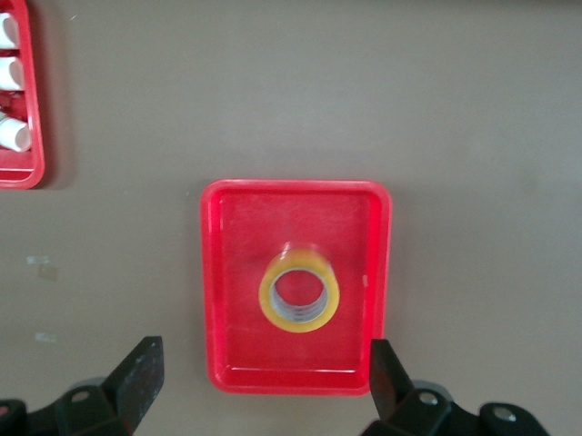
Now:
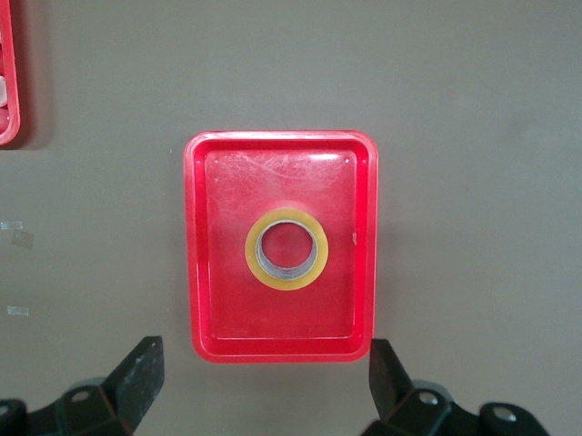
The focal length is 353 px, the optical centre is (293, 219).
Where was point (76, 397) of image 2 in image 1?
on the gripper
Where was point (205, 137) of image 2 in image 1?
[222, 183]
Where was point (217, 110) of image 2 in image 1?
[233, 155]
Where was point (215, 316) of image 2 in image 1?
[230, 349]
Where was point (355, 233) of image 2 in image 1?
[365, 276]
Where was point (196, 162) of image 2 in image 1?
[213, 205]
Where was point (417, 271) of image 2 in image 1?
[426, 312]
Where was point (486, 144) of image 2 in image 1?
[501, 193]
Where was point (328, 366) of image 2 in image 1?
[336, 397]
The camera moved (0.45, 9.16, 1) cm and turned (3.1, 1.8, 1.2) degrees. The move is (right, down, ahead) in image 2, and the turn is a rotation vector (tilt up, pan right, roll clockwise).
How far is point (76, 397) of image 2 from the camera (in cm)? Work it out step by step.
Same point in image 1: it moves with the camera, so can't triangulate
Depth by eye ≈ 10.7 cm
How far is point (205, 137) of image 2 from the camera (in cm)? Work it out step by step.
Same point in image 1: (222, 183)
Lens distortion: small
With the camera's turn undone = (222, 183) rotated by (-3.1, -1.8, -1.2) degrees = (210, 204)
Disparity in y = 204 - 137 = 67 px
Pixels from centre = 204 - 219 = -15 px
Depth = (focal length * move down - pixels from centre * move ahead) / disparity = (353 * 9.16 - (-15) * 1) / 67 = (3233.48 - (-15)) / 67 = 3248.48 / 67 = 48.5 cm
